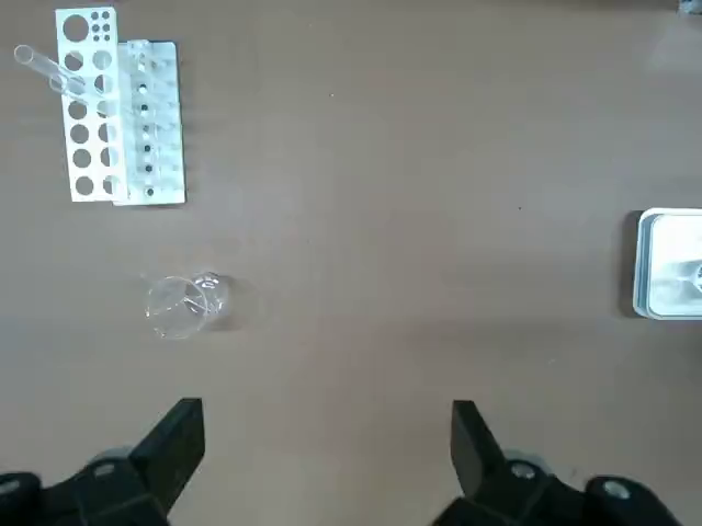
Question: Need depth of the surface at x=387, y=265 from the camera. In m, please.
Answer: 0.605 metres

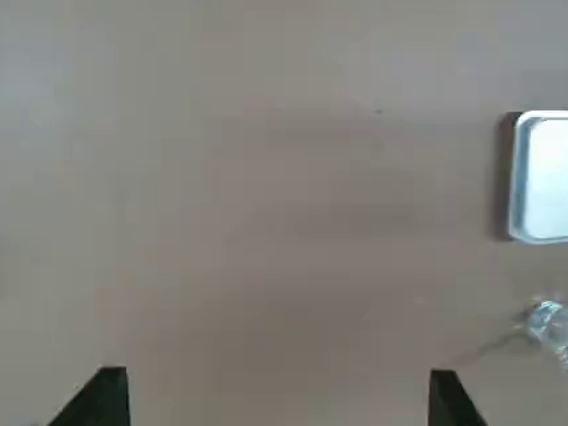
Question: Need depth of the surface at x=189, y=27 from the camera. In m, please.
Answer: 0.496 metres

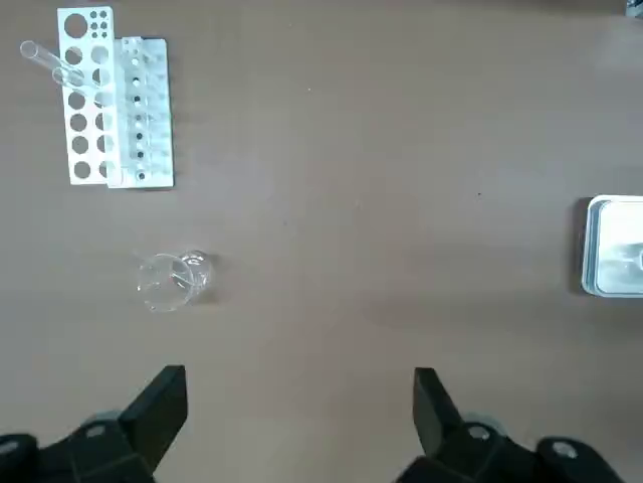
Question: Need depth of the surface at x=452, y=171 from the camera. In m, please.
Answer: 0.593 metres

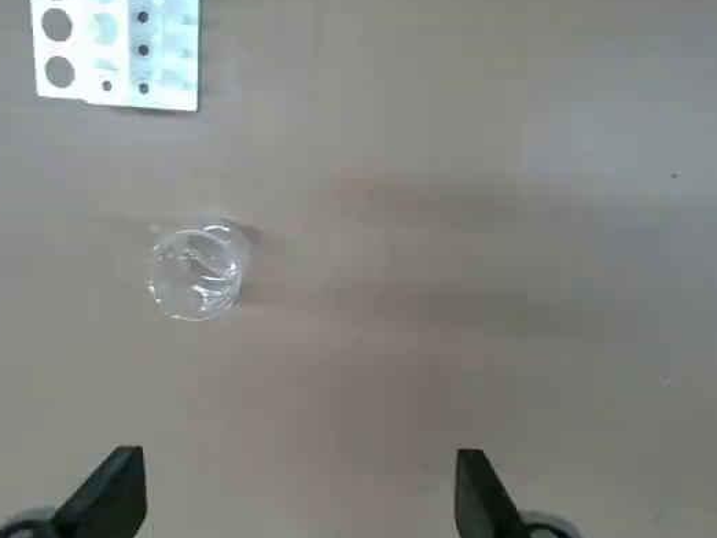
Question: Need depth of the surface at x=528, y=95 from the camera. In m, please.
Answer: 0.518 metres

